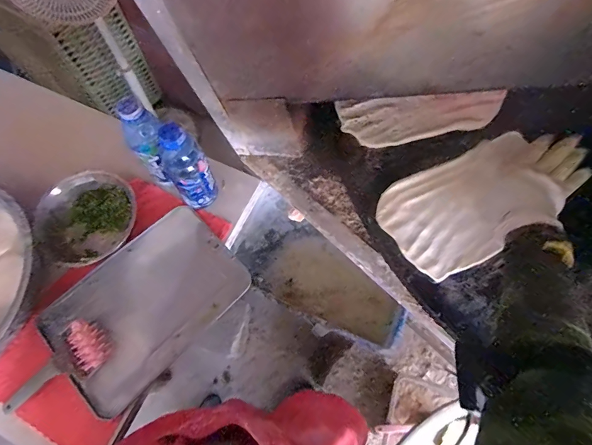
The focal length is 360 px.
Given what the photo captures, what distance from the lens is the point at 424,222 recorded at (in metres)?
0.518

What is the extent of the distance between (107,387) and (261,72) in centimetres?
54.7

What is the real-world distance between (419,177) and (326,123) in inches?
6.91

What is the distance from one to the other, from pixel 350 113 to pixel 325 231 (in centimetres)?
19.4

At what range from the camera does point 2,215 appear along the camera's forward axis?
1.987ft

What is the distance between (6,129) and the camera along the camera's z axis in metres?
1.237

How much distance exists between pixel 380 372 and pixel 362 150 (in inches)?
31.74

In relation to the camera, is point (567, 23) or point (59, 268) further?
point (59, 268)

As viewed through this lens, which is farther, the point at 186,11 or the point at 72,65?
the point at 72,65

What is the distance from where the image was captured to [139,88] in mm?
1270

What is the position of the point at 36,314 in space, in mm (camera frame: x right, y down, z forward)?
(-457, 162, 610)

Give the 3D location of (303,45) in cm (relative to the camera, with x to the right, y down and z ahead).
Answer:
(0.8, -19.2, 39.1)

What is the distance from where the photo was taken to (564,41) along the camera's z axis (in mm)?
374

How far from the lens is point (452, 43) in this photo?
0.381 meters

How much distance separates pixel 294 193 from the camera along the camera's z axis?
63.2cm

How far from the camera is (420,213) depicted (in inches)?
20.61

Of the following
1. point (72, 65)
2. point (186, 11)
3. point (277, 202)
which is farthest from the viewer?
point (72, 65)

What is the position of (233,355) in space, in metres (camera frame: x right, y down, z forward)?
(-0.230, 0.485, 1.296)

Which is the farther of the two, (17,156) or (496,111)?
(17,156)

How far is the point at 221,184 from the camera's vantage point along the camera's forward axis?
733 millimetres

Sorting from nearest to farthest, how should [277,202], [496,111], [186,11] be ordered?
[186,11], [496,111], [277,202]

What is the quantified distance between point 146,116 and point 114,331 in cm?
37.6

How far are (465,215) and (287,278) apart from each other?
0.519m
